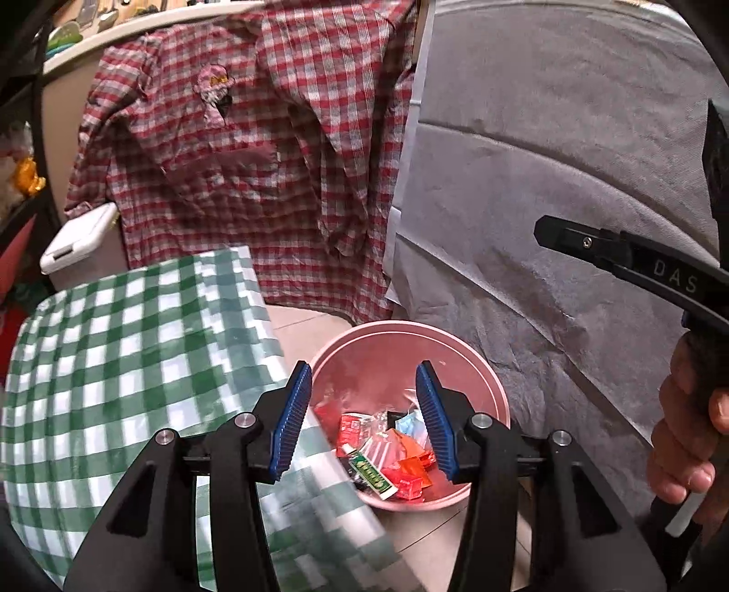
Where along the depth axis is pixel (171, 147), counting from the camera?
18.3 inches

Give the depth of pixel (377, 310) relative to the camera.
23.9 inches

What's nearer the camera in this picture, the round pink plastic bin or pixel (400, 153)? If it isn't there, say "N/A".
the round pink plastic bin

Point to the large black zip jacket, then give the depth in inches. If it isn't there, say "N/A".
N/A

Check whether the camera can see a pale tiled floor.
yes

